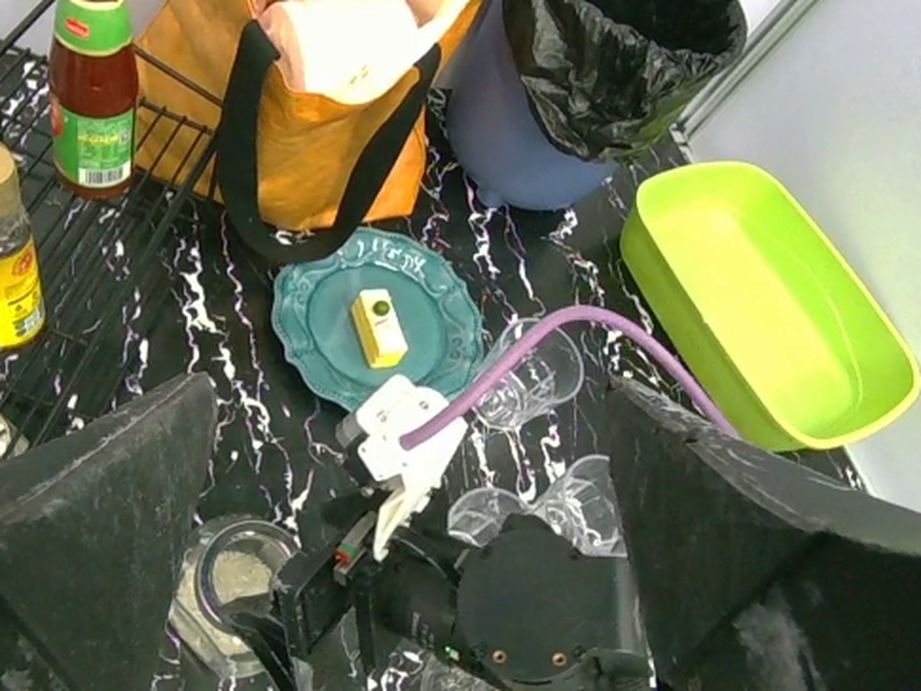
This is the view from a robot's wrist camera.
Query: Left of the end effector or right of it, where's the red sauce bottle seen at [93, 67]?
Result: left
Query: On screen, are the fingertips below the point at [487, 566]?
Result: no
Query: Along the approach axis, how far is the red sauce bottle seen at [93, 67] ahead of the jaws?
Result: 0.293 m
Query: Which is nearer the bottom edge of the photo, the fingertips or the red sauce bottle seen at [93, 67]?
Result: the fingertips
